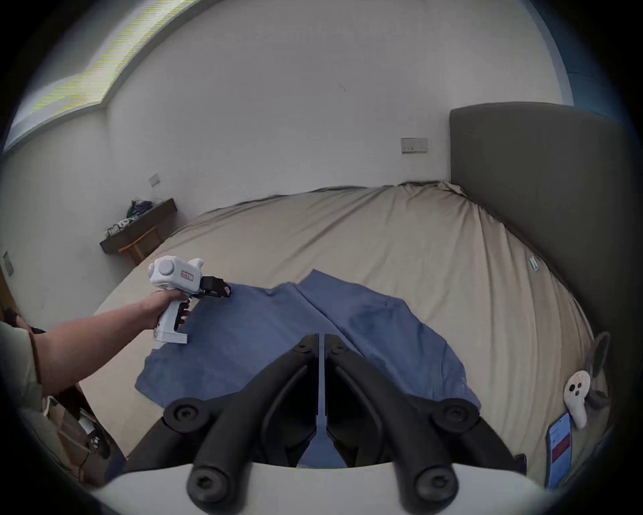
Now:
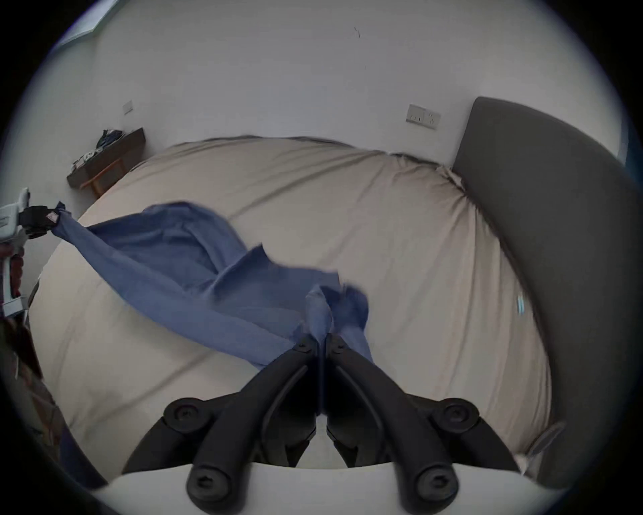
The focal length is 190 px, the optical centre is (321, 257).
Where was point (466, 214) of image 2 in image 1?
[471, 212]
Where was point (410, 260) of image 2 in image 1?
[436, 255]
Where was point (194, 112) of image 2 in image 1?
[221, 181]
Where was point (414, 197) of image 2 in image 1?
[426, 213]
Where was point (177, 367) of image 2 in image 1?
hidden
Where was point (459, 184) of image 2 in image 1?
[460, 192]
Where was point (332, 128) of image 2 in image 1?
[345, 176]
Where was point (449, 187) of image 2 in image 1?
[453, 197]
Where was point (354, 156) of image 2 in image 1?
[370, 194]
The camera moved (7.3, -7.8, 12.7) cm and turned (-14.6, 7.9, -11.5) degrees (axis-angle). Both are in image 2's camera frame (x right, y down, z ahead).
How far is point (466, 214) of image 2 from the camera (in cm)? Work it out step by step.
In image 1: (471, 212)
Lens distortion: too large to triangulate
Depth by eye ~ 54.2 cm
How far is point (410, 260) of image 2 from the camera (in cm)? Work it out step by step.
In image 1: (436, 255)
Lens distortion: too large to triangulate
Depth by eye ~ 37.4 cm
